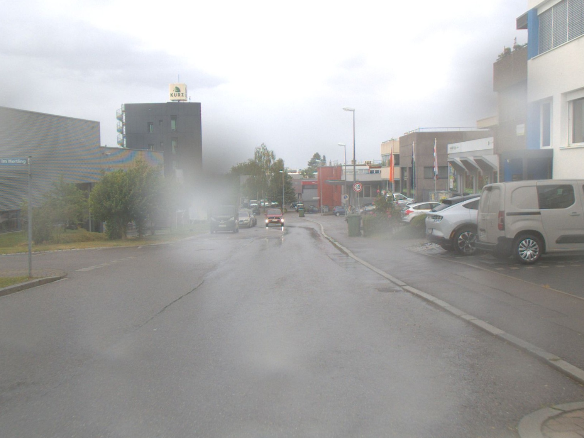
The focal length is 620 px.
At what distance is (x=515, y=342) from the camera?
23.2 ft

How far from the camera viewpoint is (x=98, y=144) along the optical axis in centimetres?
5525

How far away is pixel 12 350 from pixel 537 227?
11.0 meters

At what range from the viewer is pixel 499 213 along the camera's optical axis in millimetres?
13968

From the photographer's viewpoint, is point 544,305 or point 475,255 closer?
point 544,305

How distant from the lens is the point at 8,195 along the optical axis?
1669 inches

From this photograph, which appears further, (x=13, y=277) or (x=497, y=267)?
(x=13, y=277)

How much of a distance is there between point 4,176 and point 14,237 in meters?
5.32

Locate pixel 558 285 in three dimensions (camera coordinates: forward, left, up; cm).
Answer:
(1060, -448, -106)

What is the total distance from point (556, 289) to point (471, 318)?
2409 millimetres

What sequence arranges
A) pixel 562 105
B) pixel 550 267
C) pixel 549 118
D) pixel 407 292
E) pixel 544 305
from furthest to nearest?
pixel 549 118 > pixel 562 105 > pixel 550 267 > pixel 407 292 > pixel 544 305

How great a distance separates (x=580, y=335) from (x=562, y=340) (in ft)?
0.91

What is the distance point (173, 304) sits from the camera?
33.0ft

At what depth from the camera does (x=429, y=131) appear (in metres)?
66.7

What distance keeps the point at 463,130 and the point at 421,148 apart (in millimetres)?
4727

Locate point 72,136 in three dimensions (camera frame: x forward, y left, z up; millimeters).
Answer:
(50591, 17973, 6413)

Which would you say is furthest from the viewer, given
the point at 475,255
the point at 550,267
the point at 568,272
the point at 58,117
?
the point at 58,117

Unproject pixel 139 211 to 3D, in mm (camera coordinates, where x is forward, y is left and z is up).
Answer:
(30129, 7437, 357)

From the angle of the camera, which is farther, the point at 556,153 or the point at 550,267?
the point at 556,153

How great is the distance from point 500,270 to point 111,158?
50188 mm

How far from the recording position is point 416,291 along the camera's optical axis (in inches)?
445

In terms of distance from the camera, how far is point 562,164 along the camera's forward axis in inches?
820

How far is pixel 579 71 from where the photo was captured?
19466mm
